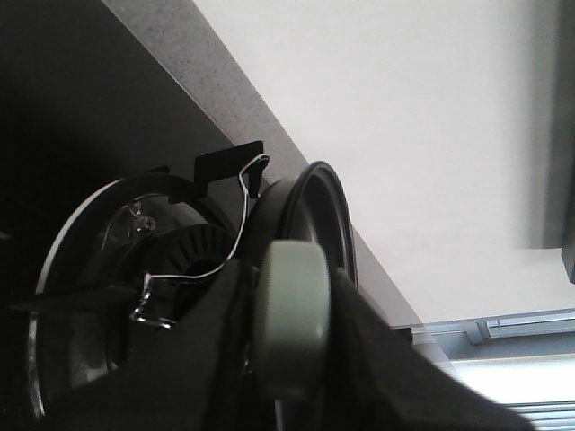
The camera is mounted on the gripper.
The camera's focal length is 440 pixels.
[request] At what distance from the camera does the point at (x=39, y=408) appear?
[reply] 17.3cm
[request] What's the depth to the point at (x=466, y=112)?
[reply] 48.1cm
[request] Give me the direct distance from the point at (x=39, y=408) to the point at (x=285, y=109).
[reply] 37.6cm
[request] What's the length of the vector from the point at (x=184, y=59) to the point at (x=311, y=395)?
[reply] 31.8cm
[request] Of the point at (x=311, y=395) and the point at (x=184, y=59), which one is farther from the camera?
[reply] The point at (x=184, y=59)
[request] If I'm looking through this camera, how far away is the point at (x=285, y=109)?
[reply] 49.0cm
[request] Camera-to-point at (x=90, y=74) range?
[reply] 25.3cm
